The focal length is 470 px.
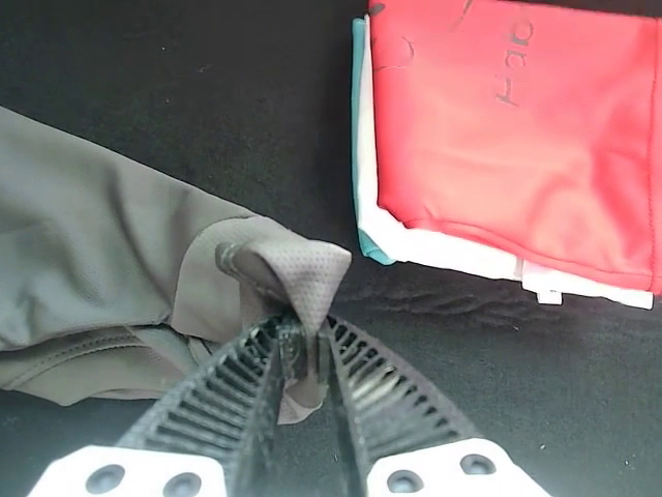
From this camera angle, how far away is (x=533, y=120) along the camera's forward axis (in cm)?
24.0

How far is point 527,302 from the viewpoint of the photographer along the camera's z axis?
0.27 m

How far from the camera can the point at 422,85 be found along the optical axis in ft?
0.74

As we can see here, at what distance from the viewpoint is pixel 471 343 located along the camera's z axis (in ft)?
0.84

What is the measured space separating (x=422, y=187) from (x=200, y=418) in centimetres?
14.6

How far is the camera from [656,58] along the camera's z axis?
0.25 meters

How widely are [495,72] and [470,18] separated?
34 mm

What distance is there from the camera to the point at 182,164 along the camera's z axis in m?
0.25

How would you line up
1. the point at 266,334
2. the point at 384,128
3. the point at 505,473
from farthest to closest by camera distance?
the point at 384,128 → the point at 266,334 → the point at 505,473

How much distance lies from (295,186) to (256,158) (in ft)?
0.09

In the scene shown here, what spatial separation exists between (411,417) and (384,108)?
0.17m

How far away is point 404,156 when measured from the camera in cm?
20.6

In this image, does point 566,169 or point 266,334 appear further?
point 566,169

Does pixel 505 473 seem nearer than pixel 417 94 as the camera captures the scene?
Yes

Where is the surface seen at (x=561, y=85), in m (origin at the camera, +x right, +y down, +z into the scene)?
(0.124, -0.082, 0.249)

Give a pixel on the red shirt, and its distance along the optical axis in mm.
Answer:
(517,135), 232 mm

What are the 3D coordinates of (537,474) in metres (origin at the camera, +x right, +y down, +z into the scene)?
(0.109, 0.120, 0.243)

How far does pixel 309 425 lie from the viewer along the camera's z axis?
0.23m
